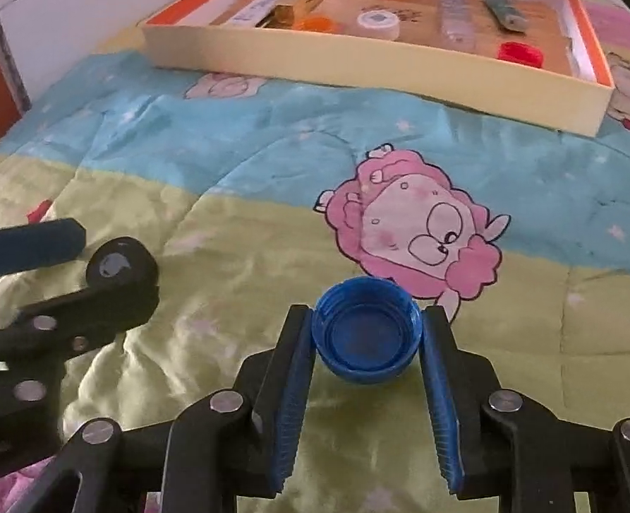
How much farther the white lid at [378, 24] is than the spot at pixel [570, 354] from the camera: 131 mm.
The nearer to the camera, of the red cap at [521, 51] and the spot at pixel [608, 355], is the spot at pixel [608, 355].
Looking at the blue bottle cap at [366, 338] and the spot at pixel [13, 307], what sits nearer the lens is the blue bottle cap at [366, 338].
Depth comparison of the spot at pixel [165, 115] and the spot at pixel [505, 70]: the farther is the spot at pixel [165, 115].
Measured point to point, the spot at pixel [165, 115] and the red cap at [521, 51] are 230 mm apart.
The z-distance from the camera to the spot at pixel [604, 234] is 160 mm.
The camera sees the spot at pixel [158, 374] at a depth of 142 mm.
